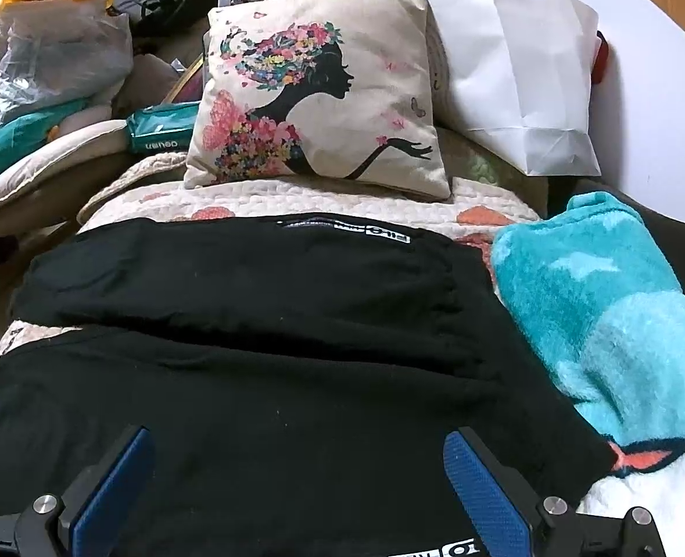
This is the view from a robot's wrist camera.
Which has the larger depth value, point (228, 402) or point (293, 119)? Reply in plain English. Looking at point (228, 402) and point (293, 119), the one further back is point (293, 119).
Which has the larger depth value, point (177, 486) or point (231, 285)? Reply in plain English. Looking at point (177, 486) and point (231, 285), the one further back is point (231, 285).
Which has the larger depth value, point (418, 260) or point (101, 177)? Reply in plain English. Looking at point (418, 260) and point (101, 177), the one further back is point (101, 177).
What's the z-distance of point (91, 129) from the camera? Answer in millimeters. Reply in plain English. Looking through the camera, point (91, 129) is about 473 mm away.
